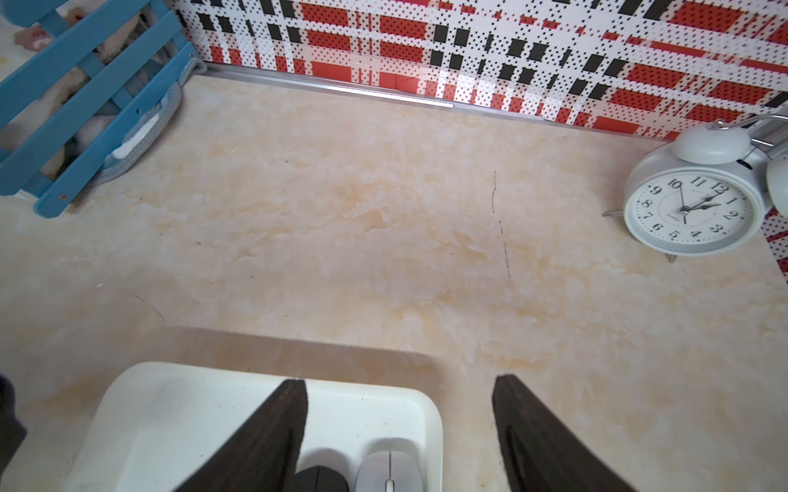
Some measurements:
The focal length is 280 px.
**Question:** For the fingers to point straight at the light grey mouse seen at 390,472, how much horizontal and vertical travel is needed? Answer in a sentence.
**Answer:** Move 0.5cm left and 16.7cm down to align with the light grey mouse seen at 390,472.

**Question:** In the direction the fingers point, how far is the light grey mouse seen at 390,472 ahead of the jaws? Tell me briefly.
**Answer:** The light grey mouse seen at 390,472: 6.0cm.

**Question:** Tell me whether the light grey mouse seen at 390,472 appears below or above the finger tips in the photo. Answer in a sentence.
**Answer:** In the photo, the light grey mouse seen at 390,472 is below the finger tips.

